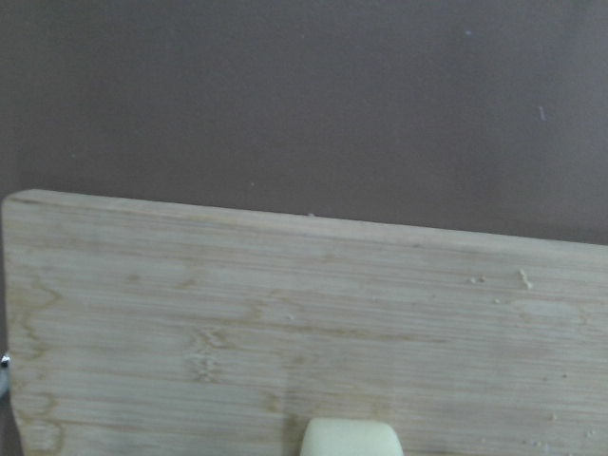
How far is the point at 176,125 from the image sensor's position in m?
0.161

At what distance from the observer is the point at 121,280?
16.0cm

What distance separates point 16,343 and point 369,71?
0.166 m

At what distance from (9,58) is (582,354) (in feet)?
0.788

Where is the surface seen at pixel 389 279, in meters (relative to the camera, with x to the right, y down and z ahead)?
(0.031, 0.020, 0.163)

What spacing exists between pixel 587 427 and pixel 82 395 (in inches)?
7.99

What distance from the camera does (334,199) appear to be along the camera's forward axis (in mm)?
168

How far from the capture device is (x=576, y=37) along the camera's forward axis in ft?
0.519

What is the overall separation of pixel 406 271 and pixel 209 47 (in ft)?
0.352

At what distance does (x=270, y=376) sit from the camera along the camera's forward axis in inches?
6.70

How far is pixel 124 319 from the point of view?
16.4cm

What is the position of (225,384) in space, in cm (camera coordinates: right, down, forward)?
(-3.1, 6.1, 17.0)

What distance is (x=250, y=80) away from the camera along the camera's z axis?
0.158m

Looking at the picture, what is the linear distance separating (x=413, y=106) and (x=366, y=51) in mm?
26

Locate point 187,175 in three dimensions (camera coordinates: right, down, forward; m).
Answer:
(-0.044, -0.019, 0.165)

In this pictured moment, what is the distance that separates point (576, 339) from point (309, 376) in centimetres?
10.4

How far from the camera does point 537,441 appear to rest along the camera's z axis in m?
0.179

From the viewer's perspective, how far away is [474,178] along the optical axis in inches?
6.60
